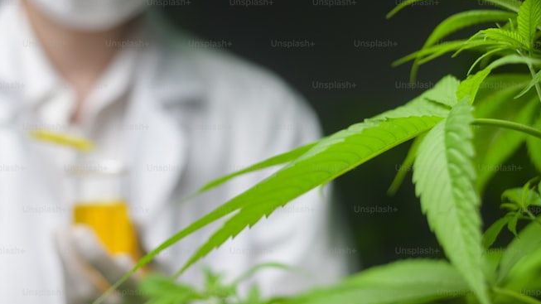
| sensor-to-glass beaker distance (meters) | 0.72 |
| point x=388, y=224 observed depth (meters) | 0.83 |
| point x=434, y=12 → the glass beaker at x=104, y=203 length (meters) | 0.33 |
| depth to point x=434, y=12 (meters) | 0.81 |
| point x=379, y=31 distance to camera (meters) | 0.82 |
